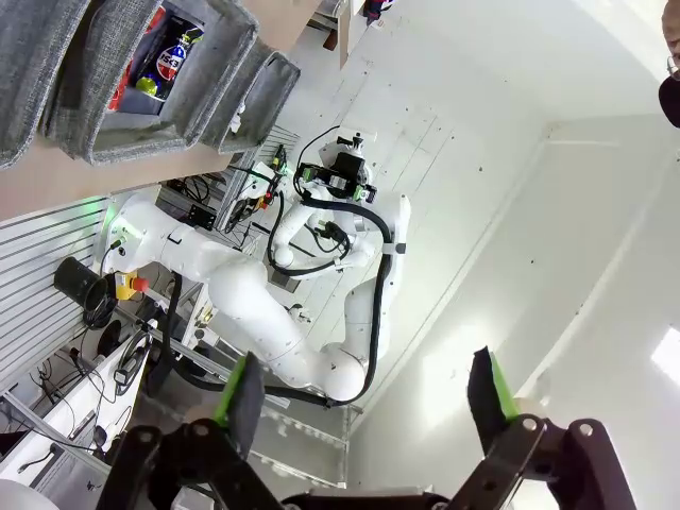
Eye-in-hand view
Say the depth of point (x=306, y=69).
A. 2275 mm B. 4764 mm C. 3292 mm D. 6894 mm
C. 3292 mm
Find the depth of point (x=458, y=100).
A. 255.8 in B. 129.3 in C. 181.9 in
B. 129.3 in
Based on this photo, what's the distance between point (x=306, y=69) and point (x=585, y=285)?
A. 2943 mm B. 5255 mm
A. 2943 mm
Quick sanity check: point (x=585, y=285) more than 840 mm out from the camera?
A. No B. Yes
B. Yes
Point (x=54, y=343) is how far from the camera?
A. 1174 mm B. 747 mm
B. 747 mm
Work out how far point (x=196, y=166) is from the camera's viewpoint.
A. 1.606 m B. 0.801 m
B. 0.801 m
